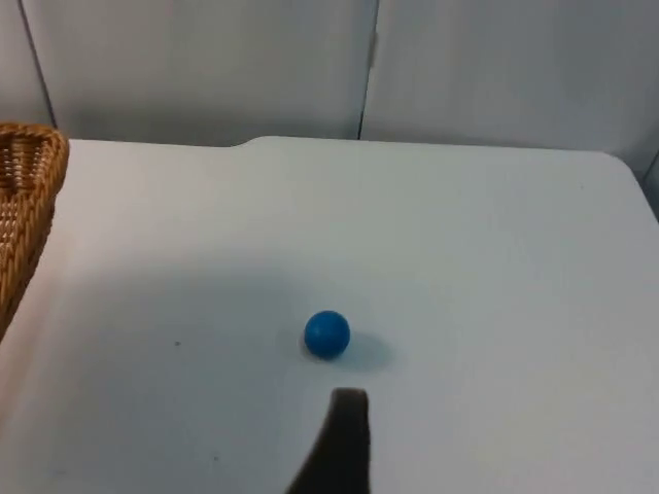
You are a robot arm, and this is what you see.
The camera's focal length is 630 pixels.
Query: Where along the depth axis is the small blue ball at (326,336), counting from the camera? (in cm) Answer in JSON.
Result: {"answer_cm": 56.5}
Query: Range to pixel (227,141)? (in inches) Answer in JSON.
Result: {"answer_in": 34.1}
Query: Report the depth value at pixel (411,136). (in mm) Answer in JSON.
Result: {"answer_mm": 855}
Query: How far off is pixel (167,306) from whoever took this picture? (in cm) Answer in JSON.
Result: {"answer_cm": 61.9}
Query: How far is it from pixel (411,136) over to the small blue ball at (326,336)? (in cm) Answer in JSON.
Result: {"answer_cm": 39.4}
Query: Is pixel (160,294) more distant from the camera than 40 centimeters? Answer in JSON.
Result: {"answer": true}
